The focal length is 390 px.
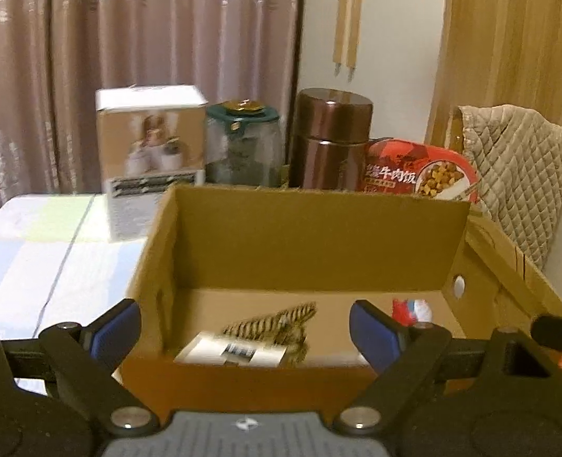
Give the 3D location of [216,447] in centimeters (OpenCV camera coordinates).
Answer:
(-0.9, 3.5, 5.4)

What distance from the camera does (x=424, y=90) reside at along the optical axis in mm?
687

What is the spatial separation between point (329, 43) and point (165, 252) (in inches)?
38.03

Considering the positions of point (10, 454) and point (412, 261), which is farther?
point (412, 261)

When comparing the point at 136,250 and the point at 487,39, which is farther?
the point at 487,39

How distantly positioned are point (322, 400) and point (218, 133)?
1.213ft

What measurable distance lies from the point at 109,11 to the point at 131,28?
110mm

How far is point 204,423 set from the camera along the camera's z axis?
0.195ft

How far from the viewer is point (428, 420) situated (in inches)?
2.34

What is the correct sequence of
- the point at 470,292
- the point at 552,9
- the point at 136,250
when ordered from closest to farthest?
the point at 470,292 → the point at 136,250 → the point at 552,9

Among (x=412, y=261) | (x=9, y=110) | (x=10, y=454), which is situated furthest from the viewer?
(x=9, y=110)

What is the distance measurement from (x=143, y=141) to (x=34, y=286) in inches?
8.66

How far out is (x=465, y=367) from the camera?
3.56 inches

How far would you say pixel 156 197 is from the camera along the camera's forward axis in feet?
1.59

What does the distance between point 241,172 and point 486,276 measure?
335mm

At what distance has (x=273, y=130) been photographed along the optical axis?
0.52m

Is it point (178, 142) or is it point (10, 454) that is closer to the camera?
point (10, 454)

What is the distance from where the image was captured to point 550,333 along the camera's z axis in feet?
0.58

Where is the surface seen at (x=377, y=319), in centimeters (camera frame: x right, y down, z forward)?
(3.2, 3.0, 12.3)

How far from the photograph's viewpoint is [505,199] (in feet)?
2.38

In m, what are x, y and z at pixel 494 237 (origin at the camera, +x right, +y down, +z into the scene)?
(0.220, 0.011, 0.358)

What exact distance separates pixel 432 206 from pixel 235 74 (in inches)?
43.49

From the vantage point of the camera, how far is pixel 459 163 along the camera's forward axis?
57.3 cm
